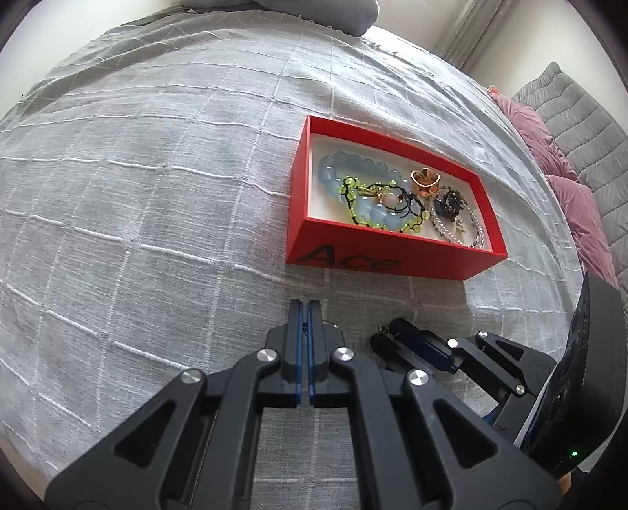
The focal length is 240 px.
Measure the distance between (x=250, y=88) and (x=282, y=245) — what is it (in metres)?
0.213

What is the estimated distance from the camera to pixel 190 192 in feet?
0.544

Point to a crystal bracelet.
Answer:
[459, 232]

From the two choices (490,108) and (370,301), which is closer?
(370,301)

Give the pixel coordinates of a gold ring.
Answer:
(424, 181)

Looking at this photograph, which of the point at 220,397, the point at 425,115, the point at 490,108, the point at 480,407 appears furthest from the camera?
the point at 490,108

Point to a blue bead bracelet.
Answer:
(353, 165)

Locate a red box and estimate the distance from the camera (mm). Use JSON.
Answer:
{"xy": [393, 263], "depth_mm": 160}

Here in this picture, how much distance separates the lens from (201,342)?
0.128m

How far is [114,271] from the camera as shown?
0.127 meters

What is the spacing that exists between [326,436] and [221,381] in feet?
0.326

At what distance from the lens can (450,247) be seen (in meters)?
0.135

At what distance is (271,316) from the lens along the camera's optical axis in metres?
0.145

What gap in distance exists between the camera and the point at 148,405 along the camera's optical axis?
49 millimetres

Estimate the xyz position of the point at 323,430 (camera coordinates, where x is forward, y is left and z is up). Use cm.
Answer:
(12.0, -1.2, -11.6)

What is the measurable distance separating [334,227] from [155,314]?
12.0 cm

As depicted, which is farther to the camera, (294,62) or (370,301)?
(294,62)

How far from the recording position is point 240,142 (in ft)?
0.648

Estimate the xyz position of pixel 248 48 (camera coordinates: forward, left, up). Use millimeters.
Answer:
(299, 95, 339)

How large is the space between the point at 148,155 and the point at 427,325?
0.905 ft

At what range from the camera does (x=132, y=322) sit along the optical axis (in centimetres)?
11.9

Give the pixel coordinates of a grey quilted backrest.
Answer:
(589, 130)
